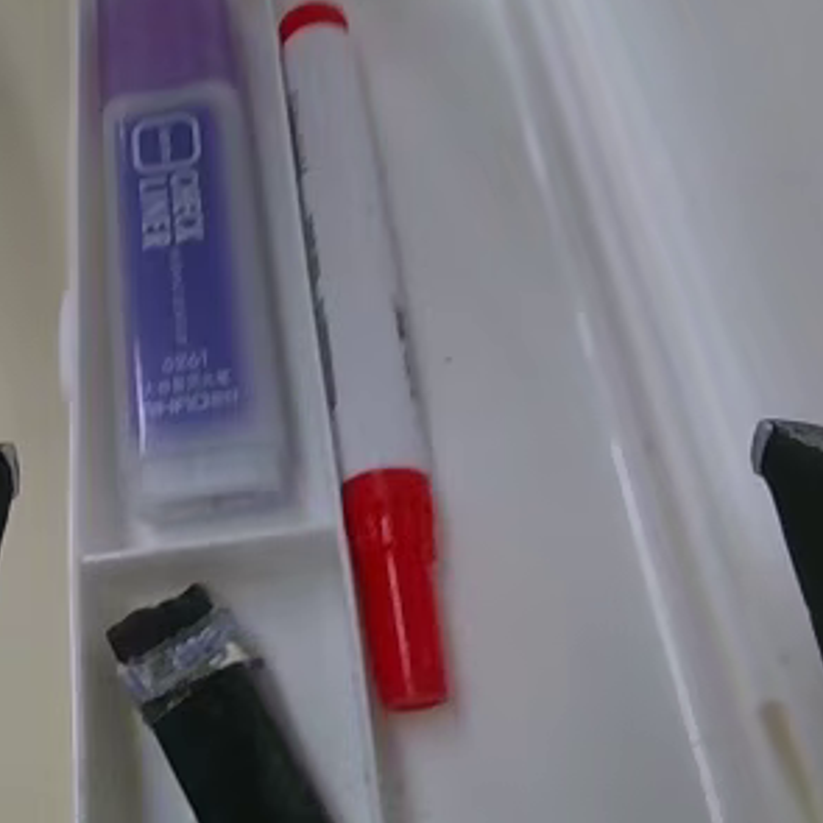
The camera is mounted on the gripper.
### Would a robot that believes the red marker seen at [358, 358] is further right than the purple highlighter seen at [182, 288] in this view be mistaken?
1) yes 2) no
2

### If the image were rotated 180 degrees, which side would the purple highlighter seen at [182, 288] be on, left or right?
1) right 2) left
1

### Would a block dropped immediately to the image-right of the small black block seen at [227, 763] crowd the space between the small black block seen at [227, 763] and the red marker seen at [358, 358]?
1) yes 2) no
1

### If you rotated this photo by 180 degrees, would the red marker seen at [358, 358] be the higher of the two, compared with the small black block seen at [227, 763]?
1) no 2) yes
1

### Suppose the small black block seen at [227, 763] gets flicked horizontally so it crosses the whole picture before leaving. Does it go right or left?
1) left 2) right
2

